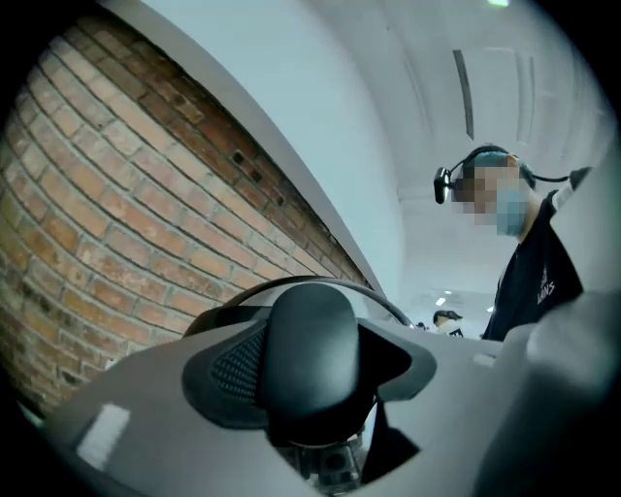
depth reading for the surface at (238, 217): 15.1 inches.
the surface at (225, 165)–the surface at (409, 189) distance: 78.2 inches.
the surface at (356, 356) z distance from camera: 3.1 inches.
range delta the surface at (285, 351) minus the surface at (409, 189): -58.3 inches.
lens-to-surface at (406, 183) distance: 61.8 inches.
